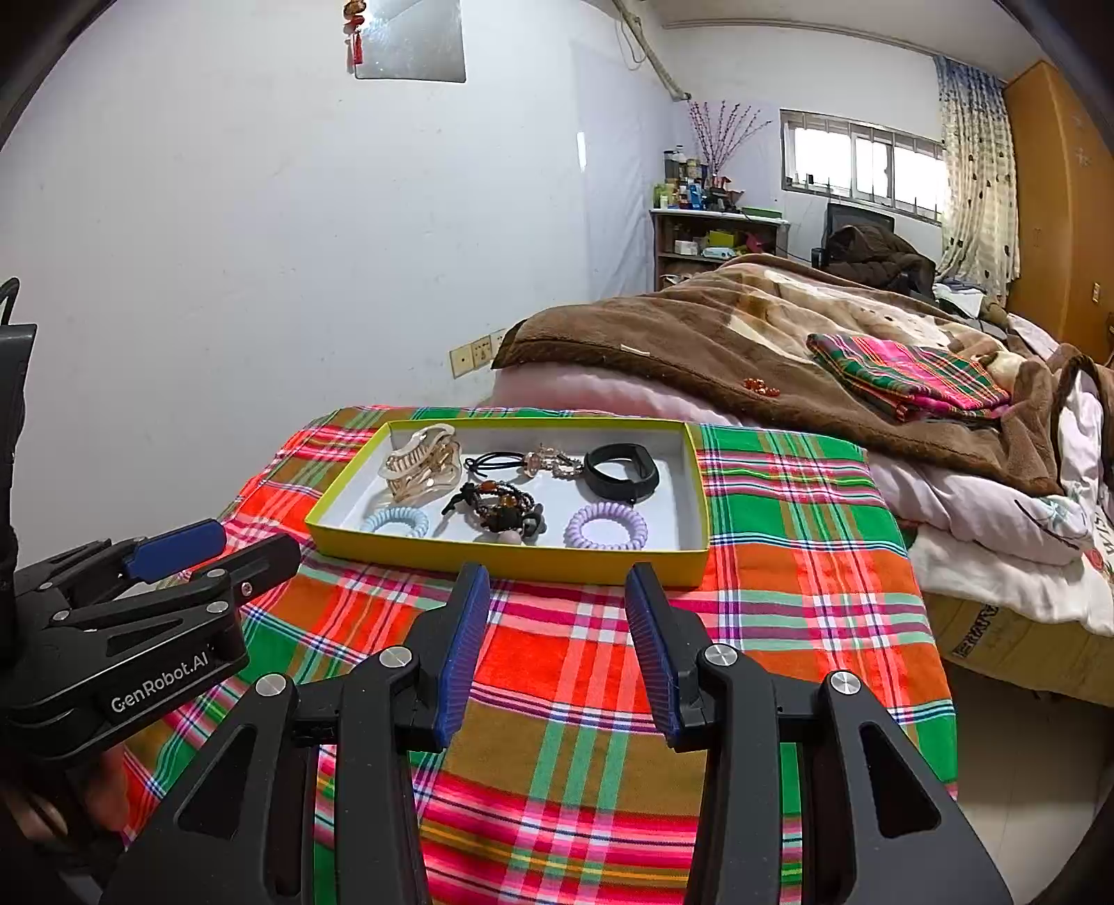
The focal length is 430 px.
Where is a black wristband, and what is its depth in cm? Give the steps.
Position in the image: (609, 488)
Edges: (584, 471), (658, 475)
Span in the image = sqrt((658 - 584)**2 + (475 - 471)**2) = 74 px
Physical span ~ 5.6 cm
Distance = focal length * physical span / span in the image = 430 * 5.6 / 74 = 32.5 cm
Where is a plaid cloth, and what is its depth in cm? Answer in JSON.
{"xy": [558, 796], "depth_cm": 15.1}
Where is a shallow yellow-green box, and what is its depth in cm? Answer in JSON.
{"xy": [675, 514], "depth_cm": 30.0}
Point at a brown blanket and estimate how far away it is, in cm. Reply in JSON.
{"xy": [740, 321], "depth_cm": 67.9}
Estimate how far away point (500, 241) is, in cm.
125.9
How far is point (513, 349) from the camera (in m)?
0.612
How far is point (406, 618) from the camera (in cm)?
24.0
